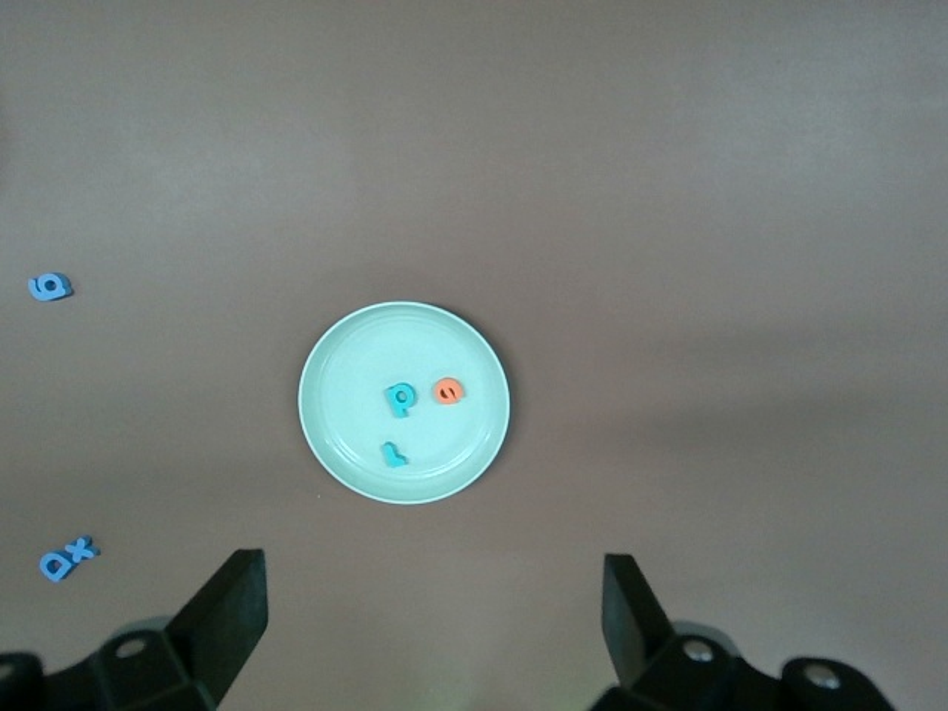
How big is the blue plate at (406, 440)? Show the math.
Real size ≈ 19.8 cm
Edge pixels: (299, 402), (508, 402)
Size in the image = 508 − 299 = 209 px
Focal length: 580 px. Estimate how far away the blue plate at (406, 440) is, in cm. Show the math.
Depth = focal length × real size ÷ size in the image = 580 × 19.8 ÷ 209 = 54.9 cm
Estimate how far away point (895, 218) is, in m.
0.514
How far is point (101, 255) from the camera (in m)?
0.539
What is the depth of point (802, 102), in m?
0.495
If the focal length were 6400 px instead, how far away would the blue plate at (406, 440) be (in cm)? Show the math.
Depth = focal length × real size ÷ size in the image = 6400 × 19.8 ÷ 209 = 606.3 cm
